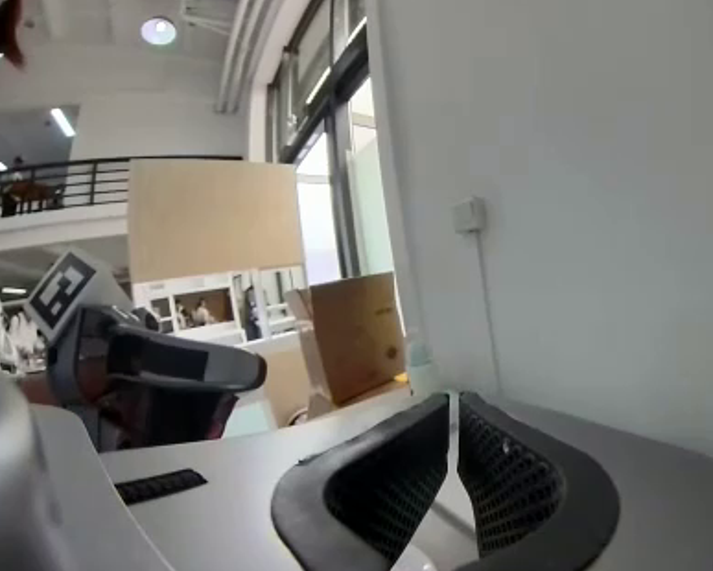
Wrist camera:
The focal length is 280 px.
Note to self: check how much farther the point at (297, 63) is from the camera than the point at (500, 45).
=> 2.764 m.
How far away does the point at (537, 216) sit from the point where this was shot?
=> Close to 0.499 m.
The point at (537, 216) and the point at (286, 153): distance?
=> About 3.207 m.
I'm trying to tell which is farther from the camera, the point at (286, 153) or the point at (496, 430).
=> That would be the point at (286, 153).
What's the extra depth of the point at (207, 325) beyond the point at (601, 198)?
=> Depth difference is 3.105 m.
